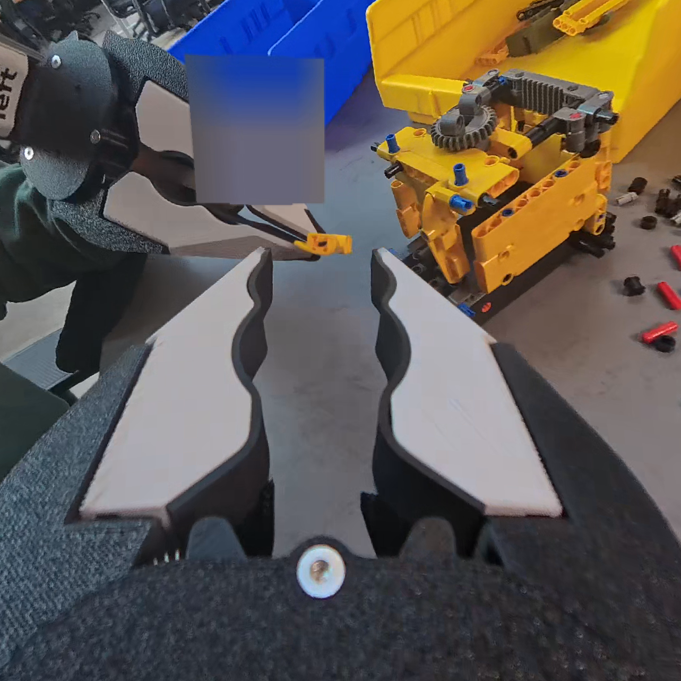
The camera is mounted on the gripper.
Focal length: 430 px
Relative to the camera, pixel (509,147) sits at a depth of 0.180 m.
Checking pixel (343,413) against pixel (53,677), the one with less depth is pixel (53,677).
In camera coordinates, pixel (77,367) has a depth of 0.370 m.
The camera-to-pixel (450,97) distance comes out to 0.305 m.
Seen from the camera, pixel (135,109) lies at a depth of 0.174 m.
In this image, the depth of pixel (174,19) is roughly 2.541 m.
